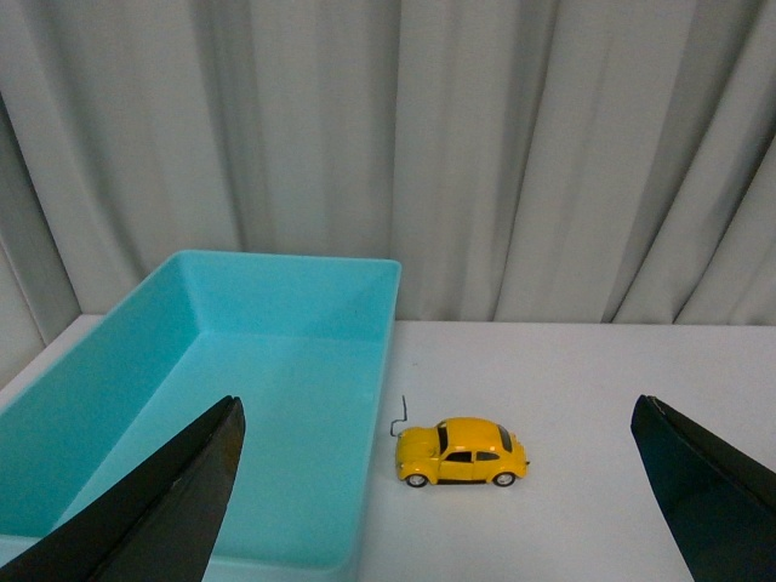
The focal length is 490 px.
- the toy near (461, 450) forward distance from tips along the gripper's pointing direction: 18.5 centimetres
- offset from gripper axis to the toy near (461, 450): Right 4.8 centimetres / down 21.7 centimetres
